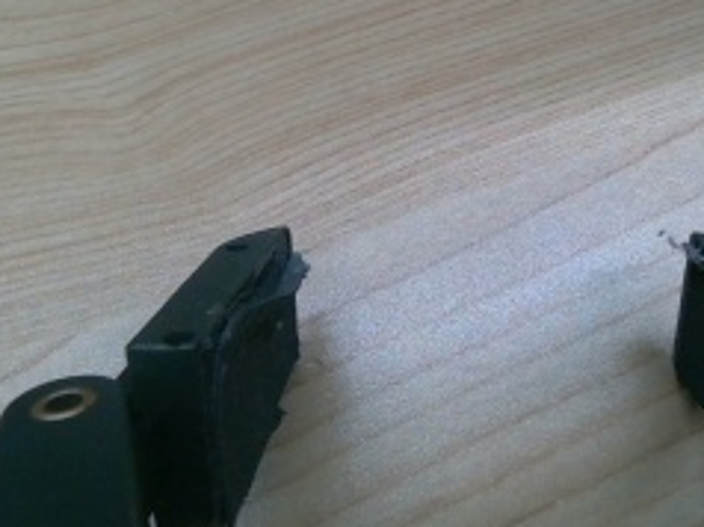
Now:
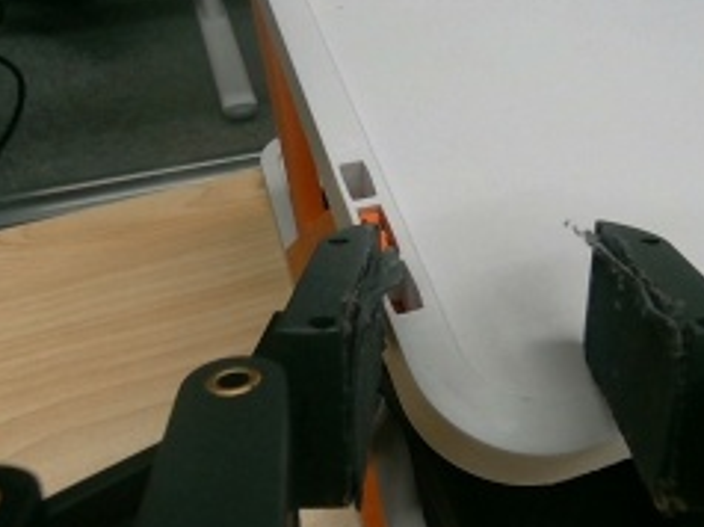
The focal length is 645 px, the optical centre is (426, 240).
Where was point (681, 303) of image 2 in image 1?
on the gripper
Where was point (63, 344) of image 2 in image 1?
out of view
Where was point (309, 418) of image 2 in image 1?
on the gripper
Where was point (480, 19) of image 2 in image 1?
out of view
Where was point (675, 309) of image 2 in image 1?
on the gripper
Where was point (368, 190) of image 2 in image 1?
moved
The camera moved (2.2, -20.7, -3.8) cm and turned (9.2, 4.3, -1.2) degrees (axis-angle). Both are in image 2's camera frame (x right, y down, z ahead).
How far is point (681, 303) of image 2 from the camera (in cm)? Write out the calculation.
Match in image 1: it moves with the camera, so can't triangulate
Depth ~ 7.4 cm
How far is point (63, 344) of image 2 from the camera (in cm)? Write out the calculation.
Match in image 1: out of view, so can't triangulate
Depth ~ 28.5 cm
